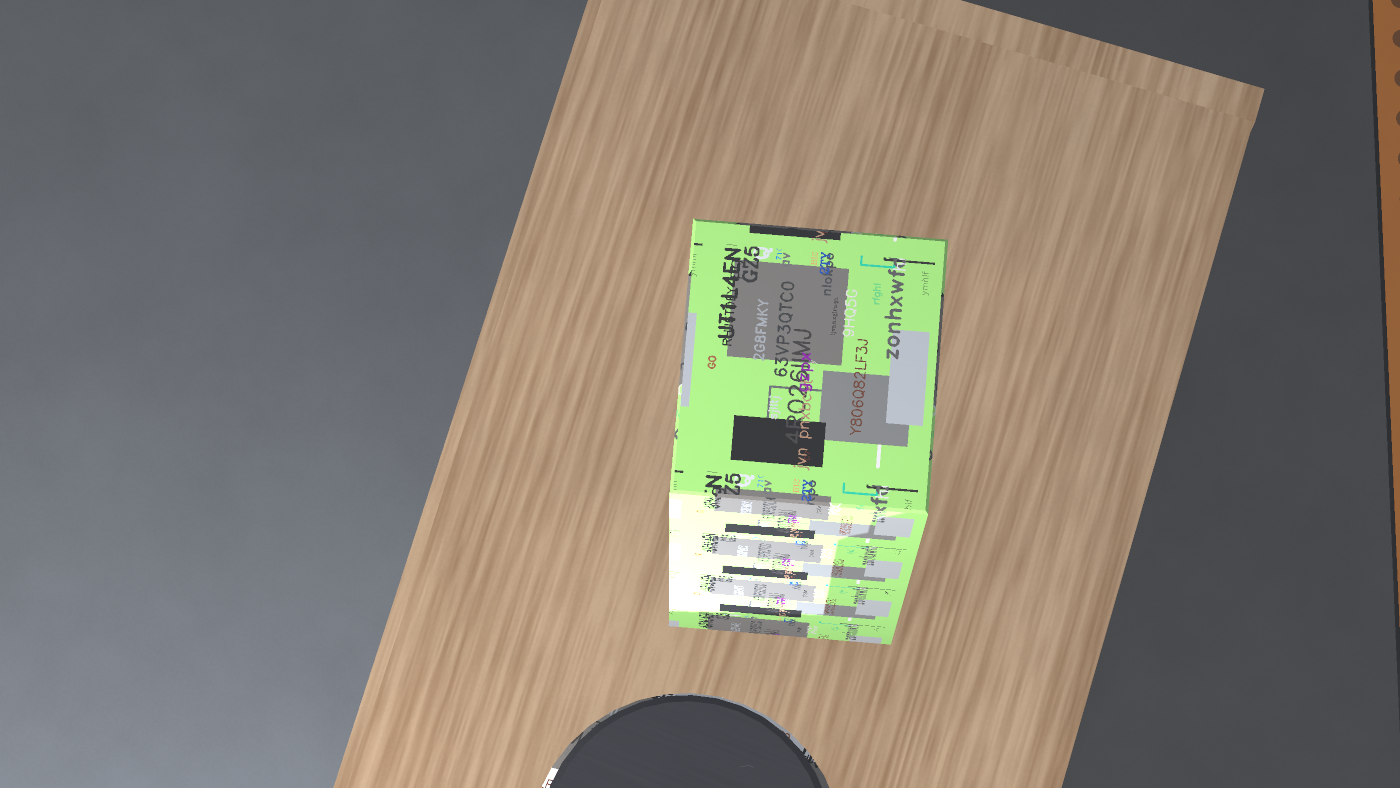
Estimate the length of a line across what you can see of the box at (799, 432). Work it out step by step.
Physical size ≈ 6.6 cm
Opposite edges: (676, 422), (932, 443)
Apparent size = √((932 − 676)² + (443 − 422)²) = 257 px
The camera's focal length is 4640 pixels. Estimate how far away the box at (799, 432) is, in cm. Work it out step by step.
Distance from the camera = focal length × physical size / apparent size = 4640 × 6.6 / 257 = 119.2 cm
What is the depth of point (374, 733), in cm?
136.6
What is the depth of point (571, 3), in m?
1.755
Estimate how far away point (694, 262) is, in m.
1.193
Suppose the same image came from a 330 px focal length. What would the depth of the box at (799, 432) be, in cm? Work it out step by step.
Distance from the camera = focal length × physical size / apparent size = 330 × 6.6 / 257 = 8.5 cm
